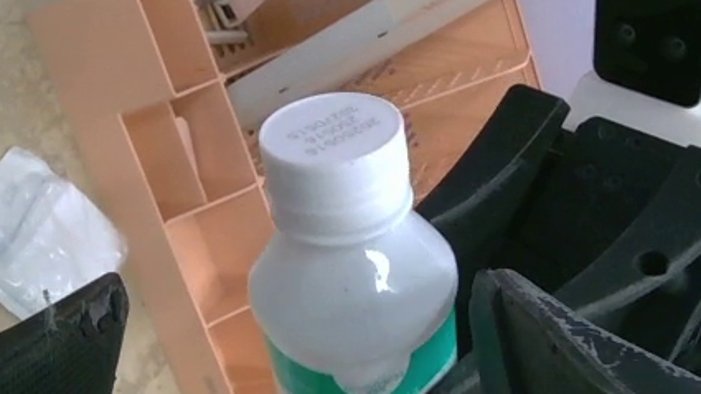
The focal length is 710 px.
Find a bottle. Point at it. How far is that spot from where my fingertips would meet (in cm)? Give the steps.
Where the fingertips would meet: pixel (311, 286), depth ≈ 14.8 cm
Bottle: pixel (355, 276), depth ≈ 14.2 cm
Forward = object depth - fingertip depth = 14.2 - 14.8 = -0.6 cm
Right of the fingertips ≈ 0.9 cm
Down from the fingertips ≈ -0.3 cm
Total distance = √(forward² + right² + down²) = √((-0.6)² + 0.9² + (-0.3)²) = 1.1 cm
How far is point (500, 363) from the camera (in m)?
0.141
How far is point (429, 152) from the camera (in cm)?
73.7
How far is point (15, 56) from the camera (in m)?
0.455
